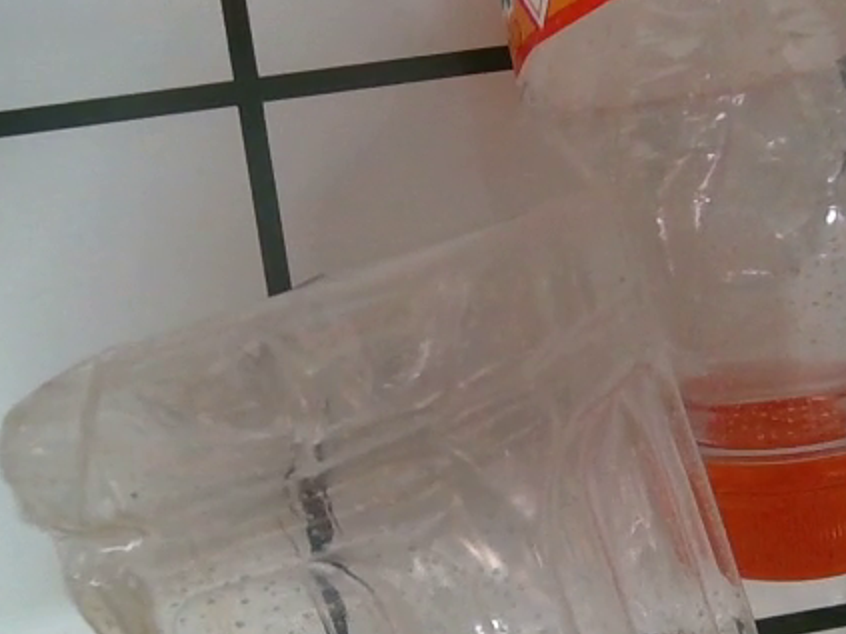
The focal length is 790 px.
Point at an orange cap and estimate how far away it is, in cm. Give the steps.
Pixel: (811, 517)
Endpoints: (800, 398), (816, 579)
Span in pixels = √((816 - 800)² + (579 - 398)²) = 182 px
Physical span ≈ 2.9 cm
Depth = focal length × physical span / span in pixels = 790 × 2.9 / 182 = 12.6 cm
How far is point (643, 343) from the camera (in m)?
0.127
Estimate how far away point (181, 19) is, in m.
0.124
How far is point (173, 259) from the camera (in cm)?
12.5
